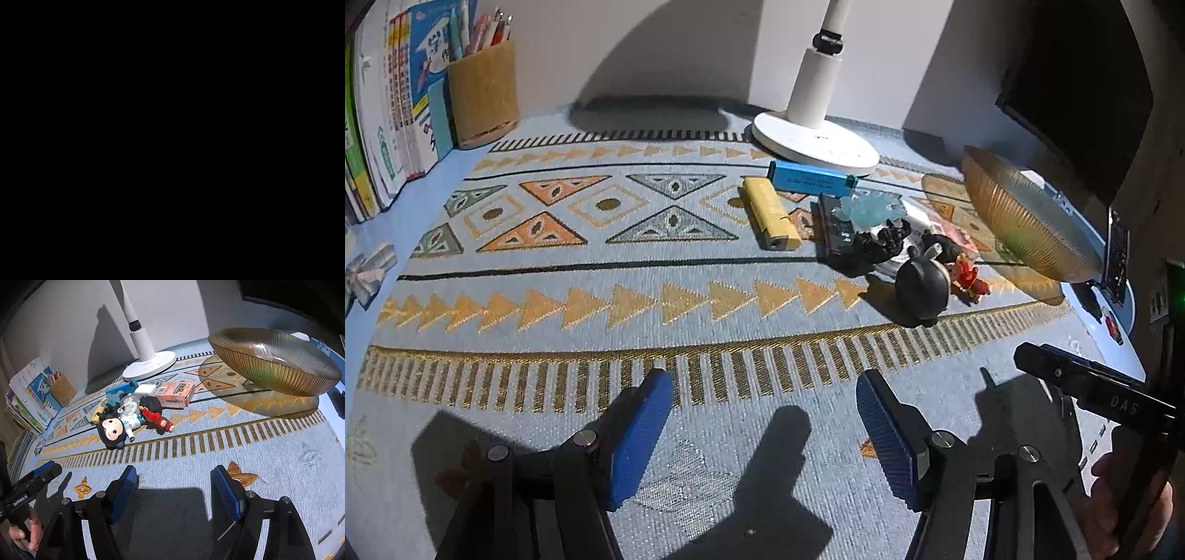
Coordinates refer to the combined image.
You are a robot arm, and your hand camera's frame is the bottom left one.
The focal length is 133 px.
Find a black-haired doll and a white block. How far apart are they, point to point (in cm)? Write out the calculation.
Black-haired doll: pixel (112, 431), depth ≈ 15.9 cm
White block: pixel (145, 389), depth ≈ 20.2 cm
Offset in the image plane ≈ 7.4 cm
Depth offset = 20.2 - 15.9 = 4.3 cm
Straight-line distance = √(offset in the image plane² + depth offset²) = √(7.4² + 4.3²) = 8.6 cm
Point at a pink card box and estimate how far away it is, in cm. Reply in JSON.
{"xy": [176, 394], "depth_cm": 18.1}
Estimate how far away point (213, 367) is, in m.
0.247
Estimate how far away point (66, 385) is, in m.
0.398
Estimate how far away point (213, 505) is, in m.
0.101
